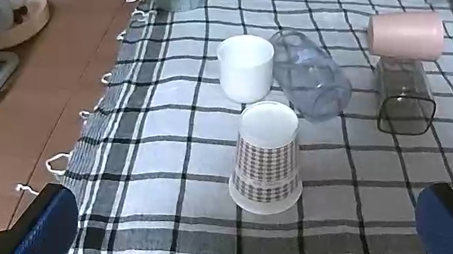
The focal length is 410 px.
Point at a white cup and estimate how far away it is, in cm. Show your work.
Location: (246, 68)
Endpoints: (219, 70), (272, 70)
Size in the image = 272 − 219 = 53 px
True size ≈ 6.4 cm
Distance = focal length × true size ÷ size in the image = 410 × 6.4 ÷ 53 = 49.5 cm
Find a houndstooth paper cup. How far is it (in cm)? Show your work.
Location: (266, 158)
Endpoints: (235, 157), (298, 157)
Size in the image = 298 − 235 = 63 px
True size ≈ 5.7 cm
Distance = focal length × true size ÷ size in the image = 410 × 5.7 ÷ 63 = 37.1 cm
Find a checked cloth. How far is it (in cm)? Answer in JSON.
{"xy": [352, 185], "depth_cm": 41.1}
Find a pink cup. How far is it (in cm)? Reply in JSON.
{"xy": [406, 34], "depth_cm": 56.7}
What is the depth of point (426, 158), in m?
0.44
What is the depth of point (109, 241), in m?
0.35
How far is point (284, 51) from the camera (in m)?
0.51
